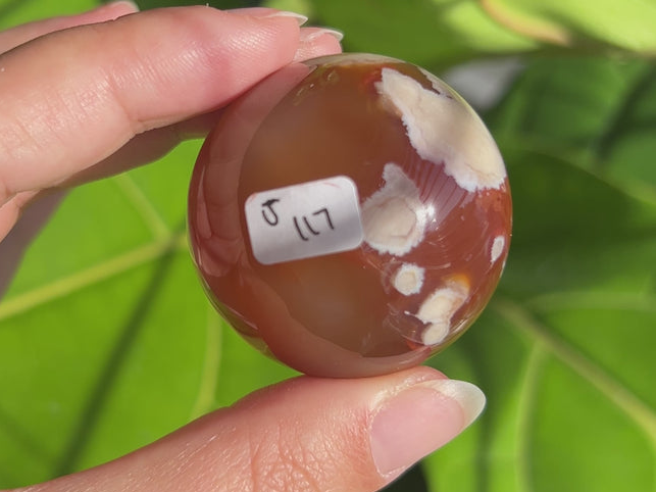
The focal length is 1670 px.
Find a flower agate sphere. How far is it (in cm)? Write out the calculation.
Position in the image: (350, 216)
Edges: (192, 233), (508, 197)
Size in the image = √((508 − 192)² + (233 − 197)²) = 318 px
True size ≈ 4.8 cm
Distance from the camera = focal length × true size ÷ size in the image = 1670 × 4.8 ÷ 318 = 25.2 cm
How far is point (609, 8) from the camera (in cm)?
31.2
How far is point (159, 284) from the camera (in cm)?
34.1
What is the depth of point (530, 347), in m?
0.34
